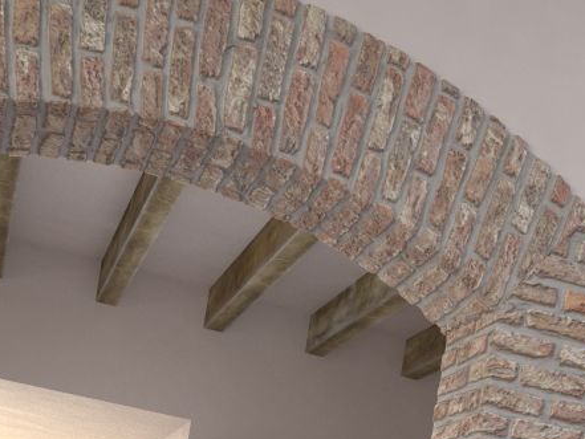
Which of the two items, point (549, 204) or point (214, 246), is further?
point (214, 246)

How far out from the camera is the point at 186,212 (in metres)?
5.33

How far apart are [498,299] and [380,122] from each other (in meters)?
0.57

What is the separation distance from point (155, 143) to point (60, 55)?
331mm

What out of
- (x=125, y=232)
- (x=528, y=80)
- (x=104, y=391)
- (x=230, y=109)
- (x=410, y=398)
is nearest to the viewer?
(x=230, y=109)

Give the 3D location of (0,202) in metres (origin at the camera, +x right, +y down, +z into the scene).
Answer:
(-1.11, -0.04, 5.00)

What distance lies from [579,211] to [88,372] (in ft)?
10.2

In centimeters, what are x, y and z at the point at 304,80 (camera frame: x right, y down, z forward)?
(4, -35, 351)

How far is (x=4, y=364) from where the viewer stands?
5.96m

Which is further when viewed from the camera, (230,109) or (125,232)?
(125,232)

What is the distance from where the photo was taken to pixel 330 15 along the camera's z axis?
11.8 ft

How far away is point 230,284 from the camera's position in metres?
5.79

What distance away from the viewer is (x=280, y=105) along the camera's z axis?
11.4 ft

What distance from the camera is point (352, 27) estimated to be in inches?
142

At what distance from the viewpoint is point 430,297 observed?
3762 mm

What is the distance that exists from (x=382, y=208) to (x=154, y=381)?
9.60ft

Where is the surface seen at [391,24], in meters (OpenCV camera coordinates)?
(0.28, -0.50, 3.65)

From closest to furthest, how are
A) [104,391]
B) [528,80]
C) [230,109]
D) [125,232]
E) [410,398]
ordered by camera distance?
[230,109], [528,80], [125,232], [104,391], [410,398]

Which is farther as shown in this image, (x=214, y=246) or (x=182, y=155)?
(x=214, y=246)

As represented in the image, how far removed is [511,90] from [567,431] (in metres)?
0.97

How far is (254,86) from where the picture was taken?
3.48 meters

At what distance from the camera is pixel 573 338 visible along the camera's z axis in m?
3.55

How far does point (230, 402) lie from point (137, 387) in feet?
1.53
